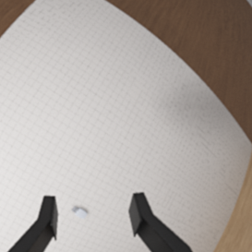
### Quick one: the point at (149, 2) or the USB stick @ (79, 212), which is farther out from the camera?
The point at (149, 2).

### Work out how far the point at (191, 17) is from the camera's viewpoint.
~185.4 centimeters.

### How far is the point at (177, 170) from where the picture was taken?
~52.3 centimeters.

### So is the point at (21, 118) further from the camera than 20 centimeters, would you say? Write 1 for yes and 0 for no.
1

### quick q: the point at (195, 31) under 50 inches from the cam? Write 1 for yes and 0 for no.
0

